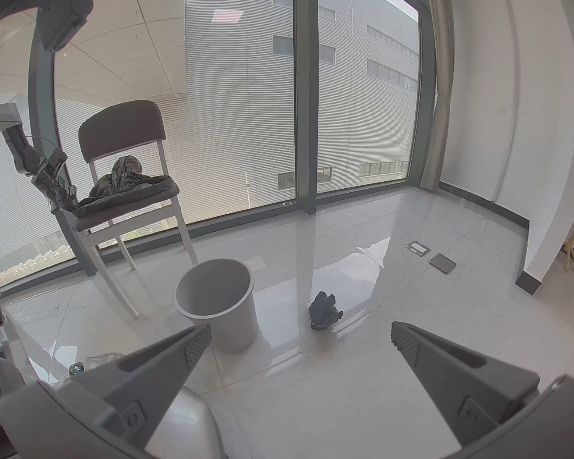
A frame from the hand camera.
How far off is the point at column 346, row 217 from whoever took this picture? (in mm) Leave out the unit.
1286

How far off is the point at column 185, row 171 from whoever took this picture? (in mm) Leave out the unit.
1034

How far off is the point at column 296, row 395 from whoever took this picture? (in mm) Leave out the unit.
429

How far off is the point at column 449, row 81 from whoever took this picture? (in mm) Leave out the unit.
1179

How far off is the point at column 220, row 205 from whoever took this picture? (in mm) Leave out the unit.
1231

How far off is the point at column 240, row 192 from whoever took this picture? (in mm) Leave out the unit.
1252

